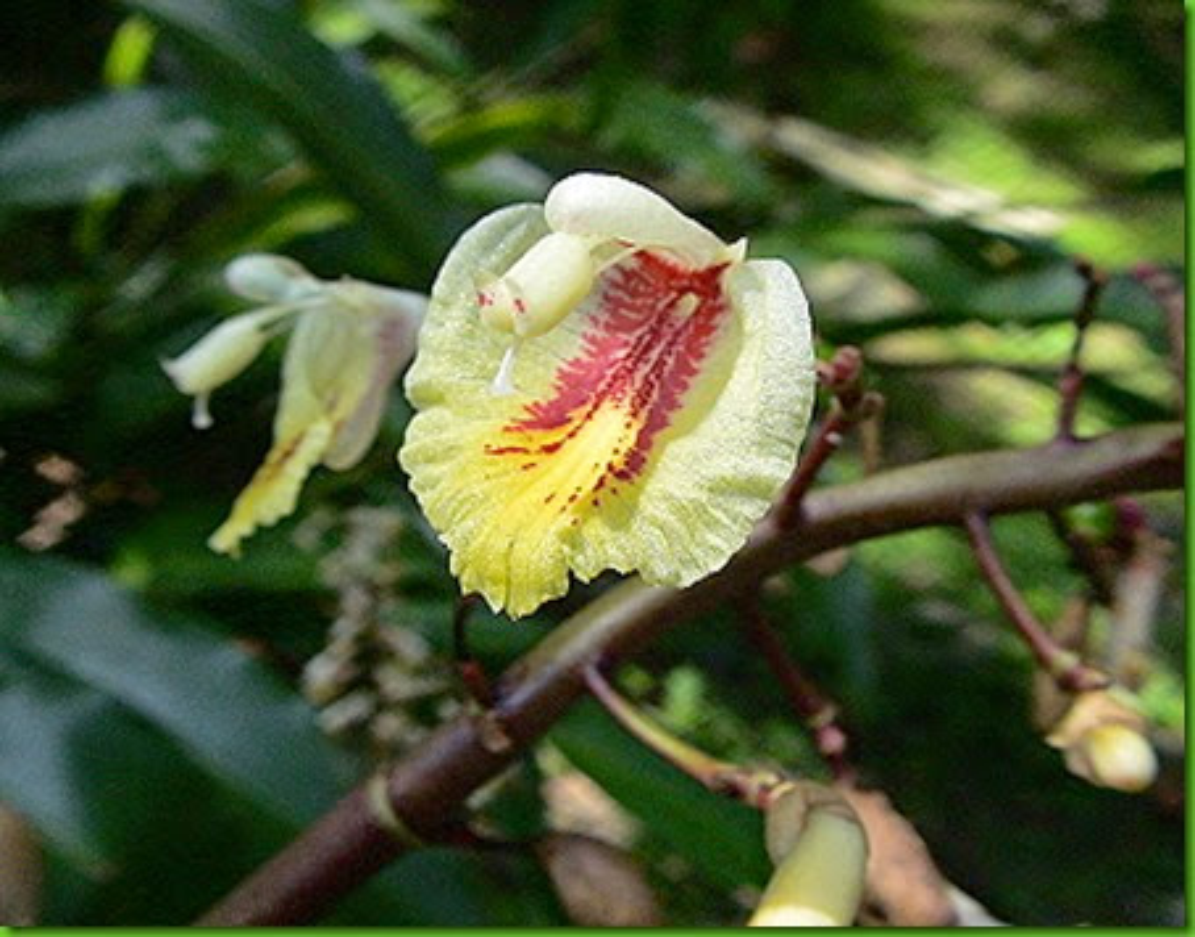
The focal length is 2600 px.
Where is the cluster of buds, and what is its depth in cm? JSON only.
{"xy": [372, 648], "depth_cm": 32.1}
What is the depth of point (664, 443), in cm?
19.1
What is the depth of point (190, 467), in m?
0.342
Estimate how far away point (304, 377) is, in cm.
23.9
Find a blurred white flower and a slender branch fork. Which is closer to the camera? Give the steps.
Blurred white flower: at (311, 375), depth ≈ 23.9 cm
Slender branch fork: at (643, 622), depth ≈ 21.4 cm
Comparison: 21.4 < 23.9
Closer: slender branch fork
